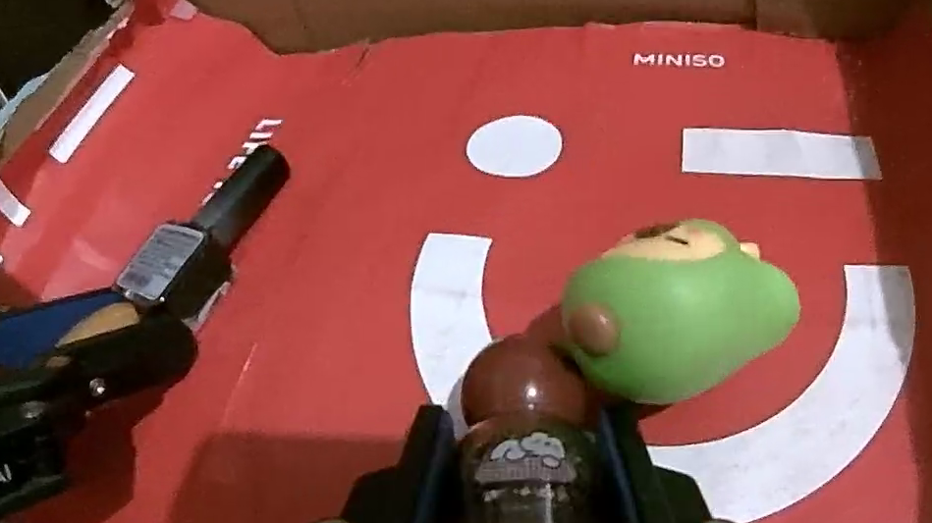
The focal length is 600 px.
[INFO] the green toy at 681,304 est. width: 4.2 cm
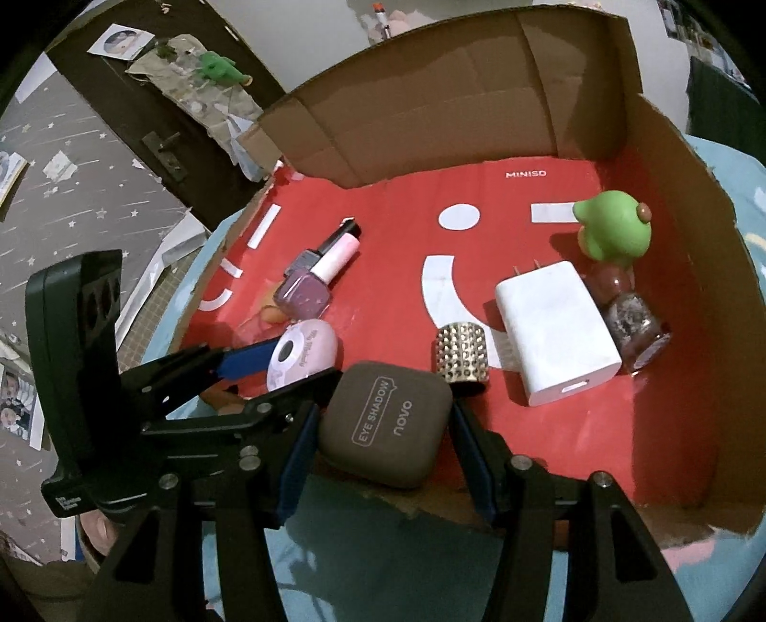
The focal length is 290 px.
[INFO] the studded gold cylinder est. width: 2.4 cm
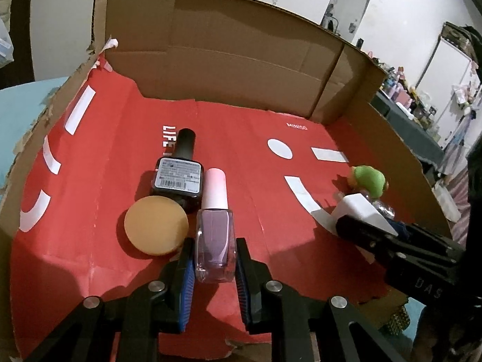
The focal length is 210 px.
[INFO] the small bottle at 216,245 est. width: 1.9 cm
